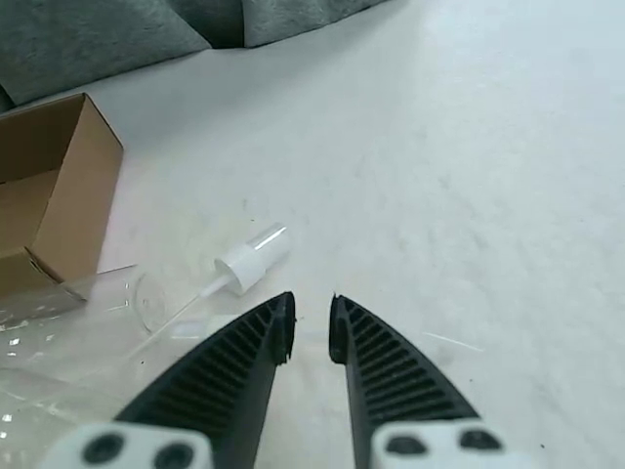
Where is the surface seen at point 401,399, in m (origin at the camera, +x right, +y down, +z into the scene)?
(0.016, 0.033, 0.090)

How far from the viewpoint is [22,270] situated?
22.7 cm

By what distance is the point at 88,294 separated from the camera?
0.26 metres

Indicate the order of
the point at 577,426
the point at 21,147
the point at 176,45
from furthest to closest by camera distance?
the point at 176,45, the point at 21,147, the point at 577,426

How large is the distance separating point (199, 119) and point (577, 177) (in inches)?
10.96

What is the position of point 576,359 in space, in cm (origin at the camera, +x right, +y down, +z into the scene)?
(10.7, 5.2, 18.6)

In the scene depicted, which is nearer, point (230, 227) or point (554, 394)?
point (554, 394)

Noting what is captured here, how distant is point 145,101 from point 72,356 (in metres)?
0.25

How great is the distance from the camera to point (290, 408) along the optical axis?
197mm

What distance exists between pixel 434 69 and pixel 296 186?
15.2 cm

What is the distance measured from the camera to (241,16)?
1.343ft

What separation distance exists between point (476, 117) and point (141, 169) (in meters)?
0.25

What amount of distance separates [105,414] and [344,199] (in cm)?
17.1

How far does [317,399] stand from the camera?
198mm

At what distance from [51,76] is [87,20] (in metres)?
0.07

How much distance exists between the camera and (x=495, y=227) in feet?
0.78

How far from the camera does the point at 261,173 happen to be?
306 mm

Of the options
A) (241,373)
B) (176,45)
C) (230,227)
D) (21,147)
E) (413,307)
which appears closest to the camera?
(241,373)

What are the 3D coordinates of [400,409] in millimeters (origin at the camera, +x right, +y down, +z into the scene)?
(15, 34, 86)

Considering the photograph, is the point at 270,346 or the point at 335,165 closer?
the point at 270,346

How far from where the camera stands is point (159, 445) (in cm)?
7.1

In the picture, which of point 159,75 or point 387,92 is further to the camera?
point 159,75

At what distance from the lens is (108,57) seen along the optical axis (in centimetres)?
40.4
